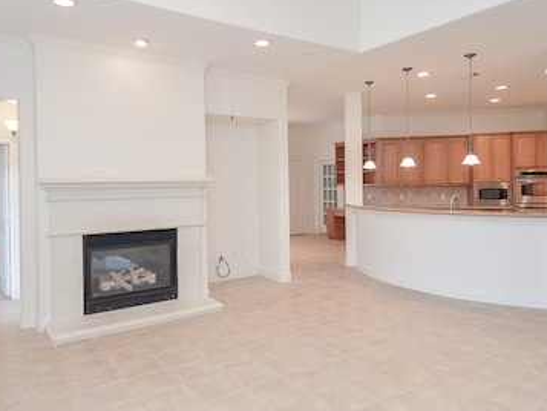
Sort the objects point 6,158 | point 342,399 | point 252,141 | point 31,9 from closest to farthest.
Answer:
1. point 342,399
2. point 31,9
3. point 6,158
4. point 252,141

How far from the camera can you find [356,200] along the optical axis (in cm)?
754

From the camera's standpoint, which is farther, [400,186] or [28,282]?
[400,186]

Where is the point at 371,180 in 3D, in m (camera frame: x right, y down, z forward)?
(2.16, -0.56, 9.62)

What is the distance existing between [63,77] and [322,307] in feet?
11.9

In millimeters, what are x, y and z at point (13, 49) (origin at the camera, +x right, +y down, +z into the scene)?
(-2550, -1526, 4305)

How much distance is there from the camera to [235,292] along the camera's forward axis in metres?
5.72

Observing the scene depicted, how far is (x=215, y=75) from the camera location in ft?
18.4

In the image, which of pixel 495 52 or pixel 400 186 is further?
pixel 400 186

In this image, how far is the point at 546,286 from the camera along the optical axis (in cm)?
477

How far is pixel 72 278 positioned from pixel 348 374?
2.94 m

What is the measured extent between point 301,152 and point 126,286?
24.8ft

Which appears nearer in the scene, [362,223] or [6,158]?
[6,158]

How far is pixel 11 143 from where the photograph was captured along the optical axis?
549cm

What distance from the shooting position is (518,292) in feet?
16.1

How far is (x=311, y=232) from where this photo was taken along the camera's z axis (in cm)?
1174

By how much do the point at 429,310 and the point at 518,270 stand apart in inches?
44.2

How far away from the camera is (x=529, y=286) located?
4841 mm

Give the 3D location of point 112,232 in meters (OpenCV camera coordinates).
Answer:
(-1.70, 0.28, 4.67)

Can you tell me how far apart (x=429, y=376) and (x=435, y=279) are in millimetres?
2498

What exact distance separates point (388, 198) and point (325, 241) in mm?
1743

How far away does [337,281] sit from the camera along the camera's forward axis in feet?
20.5

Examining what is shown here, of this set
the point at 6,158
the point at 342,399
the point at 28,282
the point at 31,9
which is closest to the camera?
the point at 342,399
